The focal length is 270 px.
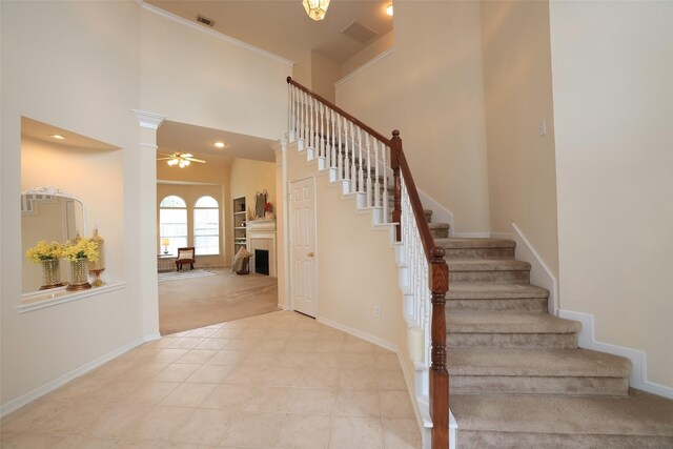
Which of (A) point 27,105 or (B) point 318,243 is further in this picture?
(B) point 318,243

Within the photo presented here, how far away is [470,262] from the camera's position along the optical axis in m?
2.76

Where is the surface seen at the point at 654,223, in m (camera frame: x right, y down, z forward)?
(2.22, -0.01, 1.90)

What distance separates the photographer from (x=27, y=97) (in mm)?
2217

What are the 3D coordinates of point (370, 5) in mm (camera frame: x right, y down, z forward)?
(582, -3725, 4656)

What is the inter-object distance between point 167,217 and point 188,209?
737 millimetres

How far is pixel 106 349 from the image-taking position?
2.87 metres

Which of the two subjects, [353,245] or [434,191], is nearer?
[353,245]

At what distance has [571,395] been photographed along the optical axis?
1.79m

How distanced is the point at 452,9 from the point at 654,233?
361 cm

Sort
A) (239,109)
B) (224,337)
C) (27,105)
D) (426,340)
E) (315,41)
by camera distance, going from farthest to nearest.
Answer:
(315,41), (239,109), (224,337), (27,105), (426,340)

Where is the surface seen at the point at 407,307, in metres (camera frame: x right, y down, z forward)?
(0.59, 0.69, 2.27)

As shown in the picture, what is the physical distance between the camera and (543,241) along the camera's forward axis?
8.19ft

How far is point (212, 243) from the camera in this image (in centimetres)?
1057

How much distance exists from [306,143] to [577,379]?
12.7ft

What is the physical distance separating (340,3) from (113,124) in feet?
12.9

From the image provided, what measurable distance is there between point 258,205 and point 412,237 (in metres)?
7.48

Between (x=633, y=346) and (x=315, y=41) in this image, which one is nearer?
(x=633, y=346)

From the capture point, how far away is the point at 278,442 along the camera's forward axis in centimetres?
170

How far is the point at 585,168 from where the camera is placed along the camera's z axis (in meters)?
2.17

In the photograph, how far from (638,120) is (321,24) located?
4.85 metres

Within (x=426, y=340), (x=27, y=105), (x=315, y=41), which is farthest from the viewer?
(x=315, y=41)

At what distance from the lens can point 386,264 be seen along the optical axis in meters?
2.96
